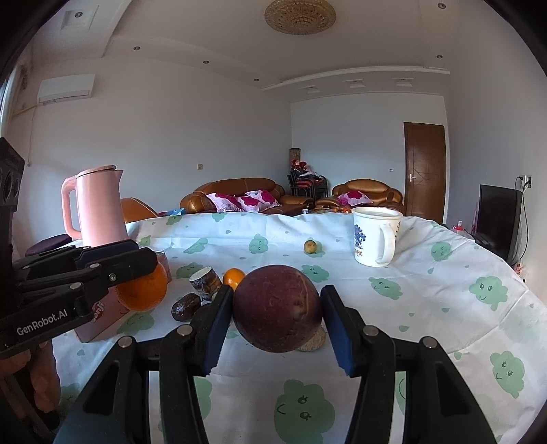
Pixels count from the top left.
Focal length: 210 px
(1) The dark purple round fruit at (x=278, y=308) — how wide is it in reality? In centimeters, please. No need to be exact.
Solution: 5
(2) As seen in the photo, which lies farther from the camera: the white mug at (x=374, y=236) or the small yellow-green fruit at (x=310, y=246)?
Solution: small yellow-green fruit
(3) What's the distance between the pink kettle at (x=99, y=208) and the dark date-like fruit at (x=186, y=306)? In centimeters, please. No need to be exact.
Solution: 39
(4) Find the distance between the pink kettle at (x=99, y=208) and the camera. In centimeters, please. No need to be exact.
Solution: 37
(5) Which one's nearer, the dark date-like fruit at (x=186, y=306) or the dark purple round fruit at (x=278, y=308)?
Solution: dark purple round fruit
